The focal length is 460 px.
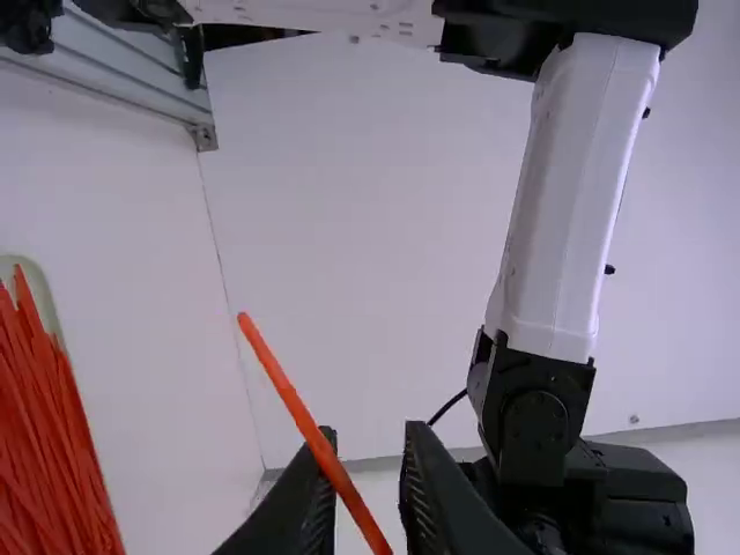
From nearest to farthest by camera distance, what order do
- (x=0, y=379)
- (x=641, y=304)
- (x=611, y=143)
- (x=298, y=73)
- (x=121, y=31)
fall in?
1. (x=611, y=143)
2. (x=0, y=379)
3. (x=121, y=31)
4. (x=298, y=73)
5. (x=641, y=304)

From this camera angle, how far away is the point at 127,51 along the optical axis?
53.2cm

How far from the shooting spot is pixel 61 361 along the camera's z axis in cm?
40.4

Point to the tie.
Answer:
(290,399)

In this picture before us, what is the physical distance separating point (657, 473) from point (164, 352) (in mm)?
545

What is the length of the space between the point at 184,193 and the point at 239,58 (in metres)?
0.248

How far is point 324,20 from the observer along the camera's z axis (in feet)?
0.941

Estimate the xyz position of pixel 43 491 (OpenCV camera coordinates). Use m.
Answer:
(-0.268, 0.171, 0.367)

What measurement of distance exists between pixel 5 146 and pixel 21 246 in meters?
0.086

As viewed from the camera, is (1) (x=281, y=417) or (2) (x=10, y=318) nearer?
(2) (x=10, y=318)

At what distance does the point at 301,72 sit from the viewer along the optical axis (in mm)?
747

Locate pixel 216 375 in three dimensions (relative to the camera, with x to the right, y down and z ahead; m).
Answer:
(-0.252, 0.151, 0.738)

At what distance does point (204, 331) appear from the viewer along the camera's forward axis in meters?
0.710

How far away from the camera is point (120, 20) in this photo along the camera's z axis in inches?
12.10

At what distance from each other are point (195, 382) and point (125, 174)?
30.4 centimetres

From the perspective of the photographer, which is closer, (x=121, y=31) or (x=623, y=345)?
(x=121, y=31)

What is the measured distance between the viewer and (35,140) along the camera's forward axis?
41.6 centimetres

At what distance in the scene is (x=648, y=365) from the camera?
823mm
